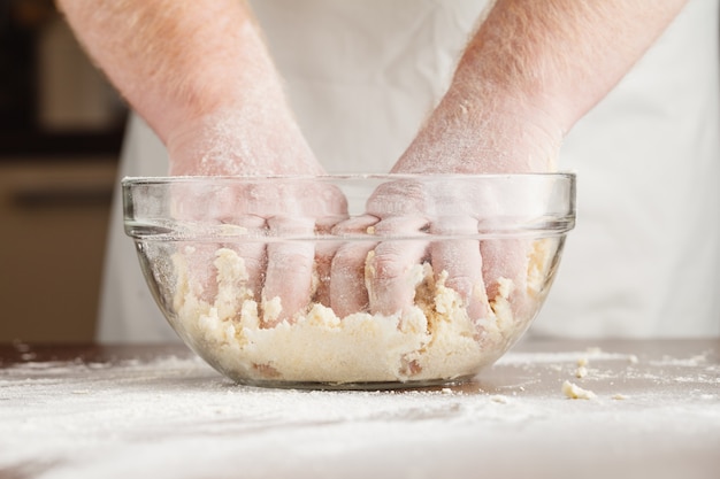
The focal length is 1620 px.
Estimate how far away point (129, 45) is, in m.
1.072
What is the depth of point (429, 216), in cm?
84.7
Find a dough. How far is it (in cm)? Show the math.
Pixel: (351, 335)
Endpoints: (171, 322), (520, 332)
Size in the image = sqrt((520 - 171)^2 + (332 - 322)^2) = 349 px
Actual size: about 18.6 cm
Depth = focal length * actual size / size in the image = 1620 * 18.6 / 349 = 86.3 cm
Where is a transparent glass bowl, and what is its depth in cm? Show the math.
Pixel: (350, 270)
Endpoints: (143, 270), (557, 267)
Size in the image = sqrt((557 - 143)^2 + (270 - 267)^2) = 414 px
Actual size: about 22.0 cm
Depth = focal length * actual size / size in the image = 1620 * 22.0 / 414 = 86.1 cm
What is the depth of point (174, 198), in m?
0.874
